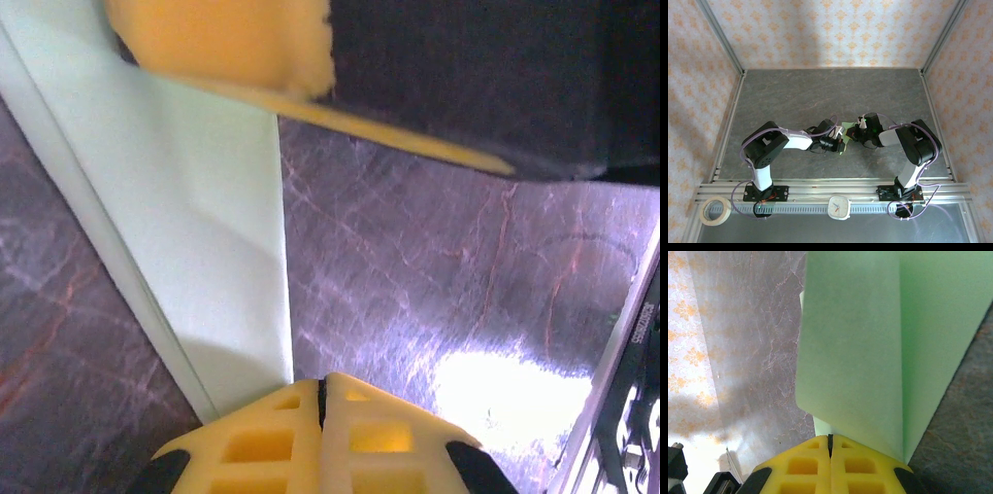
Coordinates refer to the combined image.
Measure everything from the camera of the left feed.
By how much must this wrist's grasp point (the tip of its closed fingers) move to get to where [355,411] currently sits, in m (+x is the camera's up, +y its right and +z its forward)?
(0.005, 0.004, -0.020)

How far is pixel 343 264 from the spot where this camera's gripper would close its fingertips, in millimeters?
32

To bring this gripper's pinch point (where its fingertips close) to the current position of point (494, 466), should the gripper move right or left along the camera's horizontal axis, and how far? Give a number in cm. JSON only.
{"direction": "right", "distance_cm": 2.3}

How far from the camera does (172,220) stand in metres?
0.073

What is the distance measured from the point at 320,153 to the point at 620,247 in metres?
0.257

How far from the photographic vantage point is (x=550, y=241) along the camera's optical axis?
186mm

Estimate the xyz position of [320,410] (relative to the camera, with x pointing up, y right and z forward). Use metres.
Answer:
(-0.030, -0.001, 0.076)

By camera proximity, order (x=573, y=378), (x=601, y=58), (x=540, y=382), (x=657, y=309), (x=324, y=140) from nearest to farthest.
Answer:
(x=601, y=58)
(x=324, y=140)
(x=540, y=382)
(x=573, y=378)
(x=657, y=309)

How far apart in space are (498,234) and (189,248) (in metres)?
0.120

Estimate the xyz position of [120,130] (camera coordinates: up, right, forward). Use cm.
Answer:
(2.0, -3.4, 6.7)

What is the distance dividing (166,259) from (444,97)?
0.177ft

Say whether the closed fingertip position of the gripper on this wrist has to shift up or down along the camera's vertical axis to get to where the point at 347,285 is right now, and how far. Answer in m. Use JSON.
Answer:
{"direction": "up", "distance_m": 0.025}

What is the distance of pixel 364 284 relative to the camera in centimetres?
10.7

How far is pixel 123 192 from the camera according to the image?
6.8 cm

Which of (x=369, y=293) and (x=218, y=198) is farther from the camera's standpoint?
(x=369, y=293)

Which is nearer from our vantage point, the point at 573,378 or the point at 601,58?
the point at 601,58

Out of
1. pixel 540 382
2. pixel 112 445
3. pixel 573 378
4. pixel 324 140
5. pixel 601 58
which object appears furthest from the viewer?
pixel 573 378

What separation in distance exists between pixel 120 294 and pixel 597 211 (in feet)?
0.820

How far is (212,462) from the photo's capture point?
0.198 feet

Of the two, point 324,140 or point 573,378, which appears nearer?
point 324,140

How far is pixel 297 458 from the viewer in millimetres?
60

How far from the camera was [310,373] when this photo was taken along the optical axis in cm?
9.6

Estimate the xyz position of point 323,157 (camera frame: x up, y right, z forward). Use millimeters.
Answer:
(22, 0, 96)

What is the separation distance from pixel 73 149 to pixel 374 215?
0.230 feet

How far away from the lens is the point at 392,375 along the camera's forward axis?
116 mm

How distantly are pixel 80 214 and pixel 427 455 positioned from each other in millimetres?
65

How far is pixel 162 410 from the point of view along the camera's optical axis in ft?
0.241
